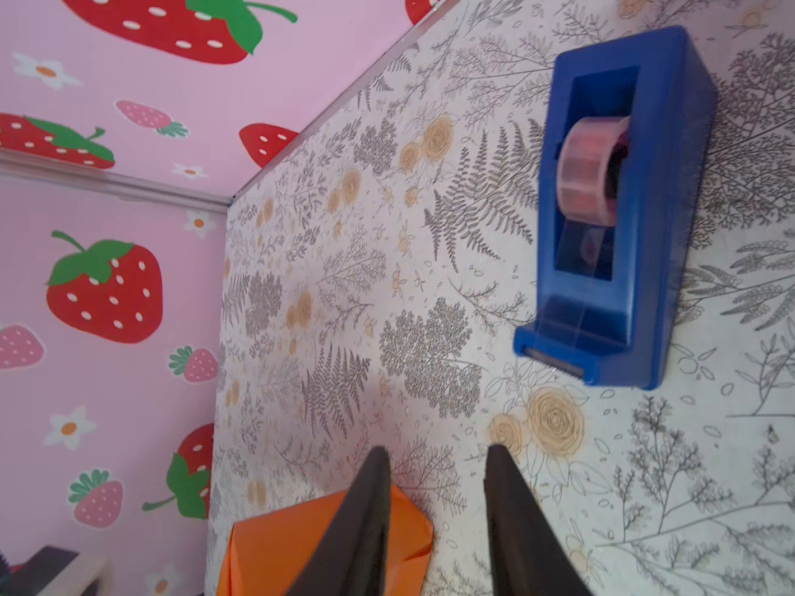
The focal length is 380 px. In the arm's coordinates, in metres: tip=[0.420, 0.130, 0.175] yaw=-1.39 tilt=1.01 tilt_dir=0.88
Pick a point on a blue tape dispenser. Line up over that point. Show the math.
Blue tape dispenser: pixel (606, 95)
Spot straight below the gripper: (646, 404)
Error right in the picture ≈ 0.018 m, ignoring height (the point only appears left of the landing spot because of the viewpoint)
Error up in the picture ≈ 0.140 m
Picture right, in the arm's axes = (cos(yaw), sin(yaw)) = (cos(-1.39), sin(-1.39)) = (0.180, -0.984)
Picture up, in the arm's axes = (-sin(yaw), cos(yaw)) = (0.984, 0.180)
Move = error right × picture right + error up × picture up = 0.018 × (0.180, -0.984) + 0.140 × (0.984, 0.180) = (0.141, 0.007) m
Target = tip + move = (0.420, 0.130) + (0.141, 0.007) = (0.561, 0.137) m
Distance to move = √(0.141² + 0.007²) = 0.141 m
Lined up already (within 0.02 m)? 0.141 ≥ 0.02, so no
